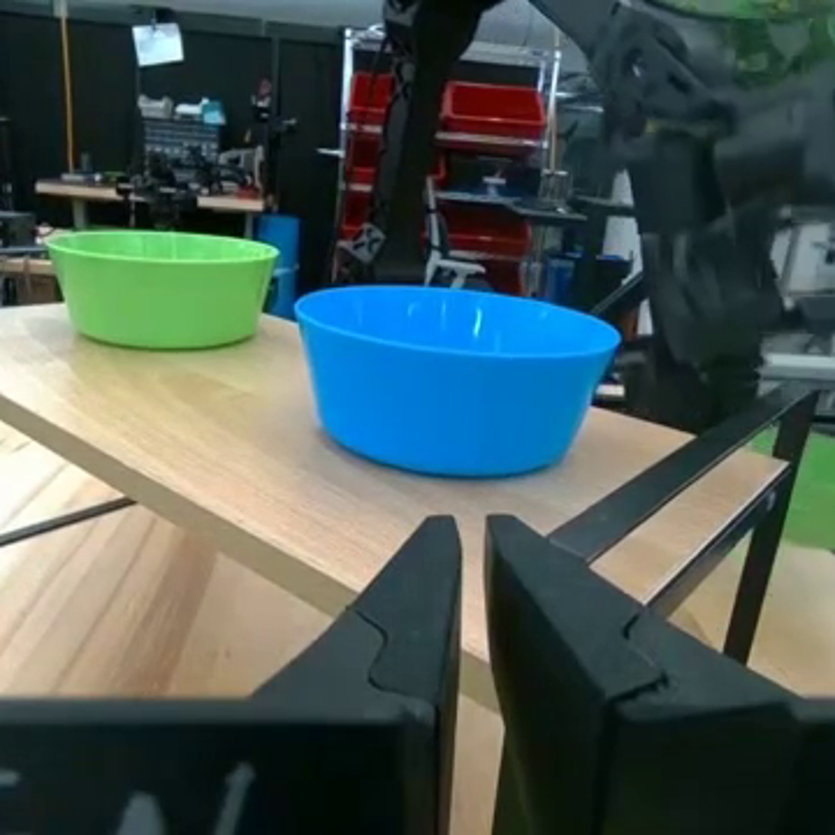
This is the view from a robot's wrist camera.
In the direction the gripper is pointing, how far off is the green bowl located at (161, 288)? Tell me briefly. The green bowl located at (161, 288): 10.5 inches.
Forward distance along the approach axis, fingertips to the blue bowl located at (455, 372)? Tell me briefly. 4.9 inches from the fingertips.
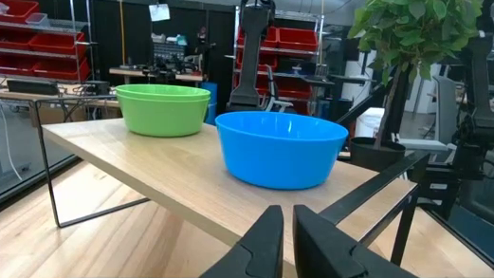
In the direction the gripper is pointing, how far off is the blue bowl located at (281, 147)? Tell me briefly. The blue bowl located at (281, 147): 4.9 inches.
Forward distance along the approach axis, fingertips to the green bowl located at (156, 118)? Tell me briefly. 10.5 inches from the fingertips.
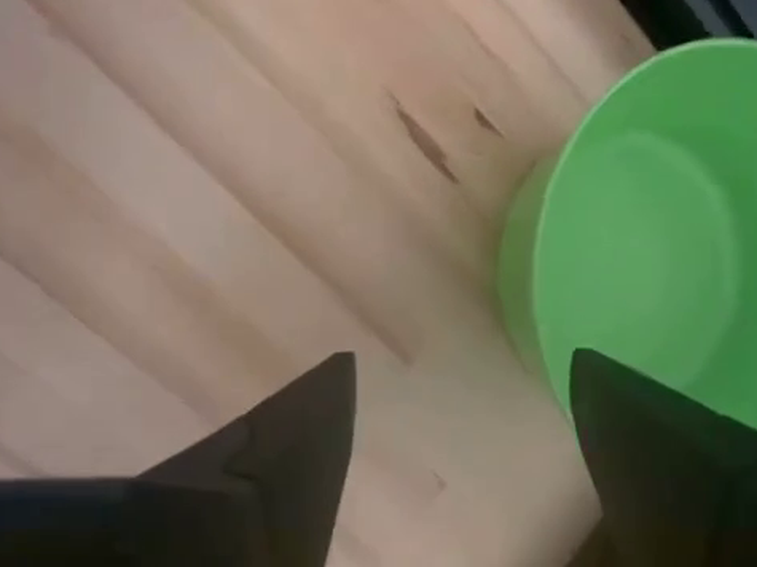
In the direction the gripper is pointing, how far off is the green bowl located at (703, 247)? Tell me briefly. The green bowl located at (703, 247): 3.0 inches.
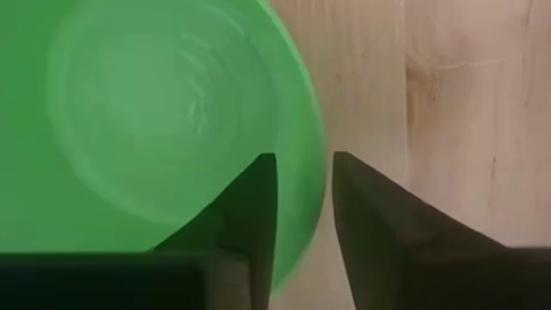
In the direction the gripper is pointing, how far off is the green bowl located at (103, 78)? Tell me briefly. The green bowl located at (103, 78): 1.7 inches.
